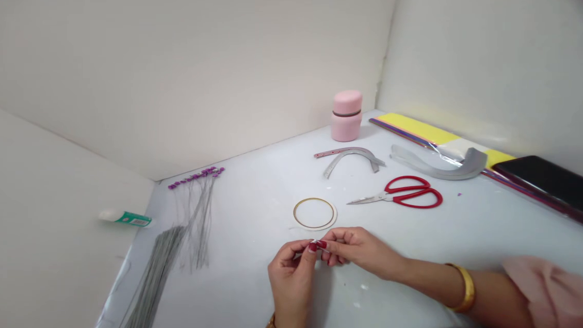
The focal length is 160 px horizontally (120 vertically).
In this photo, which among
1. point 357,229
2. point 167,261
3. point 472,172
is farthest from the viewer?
point 472,172

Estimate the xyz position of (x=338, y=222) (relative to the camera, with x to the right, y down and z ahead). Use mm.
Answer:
(91, 150, 310)

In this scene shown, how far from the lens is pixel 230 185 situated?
1.404 ft

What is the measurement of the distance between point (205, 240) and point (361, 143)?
1.630 feet

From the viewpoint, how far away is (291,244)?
0.24 m

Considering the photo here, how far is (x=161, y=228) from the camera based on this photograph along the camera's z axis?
14.17 inches

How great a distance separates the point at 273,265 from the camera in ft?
0.72

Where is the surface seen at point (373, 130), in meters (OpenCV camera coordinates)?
(0.248, -0.134, 0.499)

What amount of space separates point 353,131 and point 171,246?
0.57 metres

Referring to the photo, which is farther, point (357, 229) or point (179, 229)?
point (179, 229)

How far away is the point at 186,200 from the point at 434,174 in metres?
0.59

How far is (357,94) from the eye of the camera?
38.0 cm

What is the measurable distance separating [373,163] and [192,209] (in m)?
0.47

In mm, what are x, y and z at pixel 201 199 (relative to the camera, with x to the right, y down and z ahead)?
(-236, 123, 408)

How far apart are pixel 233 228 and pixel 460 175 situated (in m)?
0.50

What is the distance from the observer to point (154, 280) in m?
0.28

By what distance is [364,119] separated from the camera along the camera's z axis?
1.825 feet

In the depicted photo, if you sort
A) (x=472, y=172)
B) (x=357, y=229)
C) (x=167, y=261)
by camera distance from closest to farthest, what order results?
1. (x=357, y=229)
2. (x=167, y=261)
3. (x=472, y=172)

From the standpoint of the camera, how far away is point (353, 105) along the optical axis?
1.287ft

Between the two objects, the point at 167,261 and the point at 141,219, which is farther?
the point at 141,219

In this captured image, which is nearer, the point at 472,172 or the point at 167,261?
the point at 167,261

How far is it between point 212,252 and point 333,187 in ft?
1.00

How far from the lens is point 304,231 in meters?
0.31
